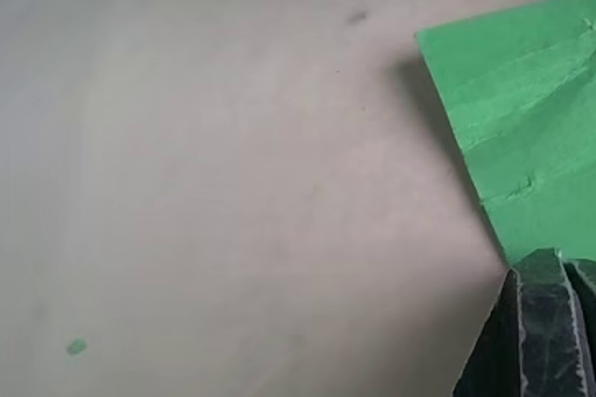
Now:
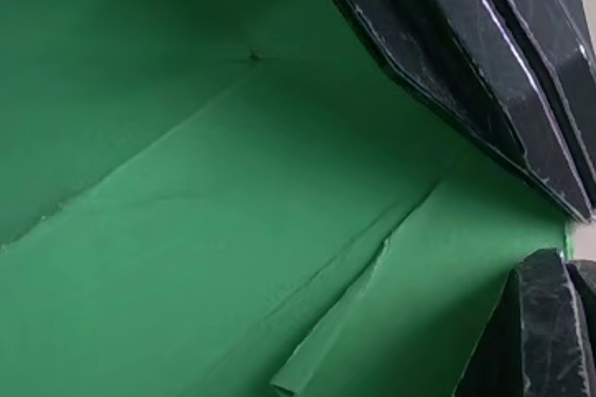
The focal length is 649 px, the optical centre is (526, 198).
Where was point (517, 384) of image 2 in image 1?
on the gripper
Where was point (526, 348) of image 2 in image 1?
on the gripper
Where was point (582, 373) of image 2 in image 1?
on the gripper
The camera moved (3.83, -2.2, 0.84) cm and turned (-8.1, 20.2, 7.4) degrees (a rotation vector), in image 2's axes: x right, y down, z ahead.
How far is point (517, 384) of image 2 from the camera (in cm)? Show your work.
Same point in image 1: it moves with the camera, so can't triangulate
Depth by eye ≈ 6.5 cm
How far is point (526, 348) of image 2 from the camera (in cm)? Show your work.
Same point in image 1: it moves with the camera, so can't triangulate
Depth by eye ≈ 6.9 cm
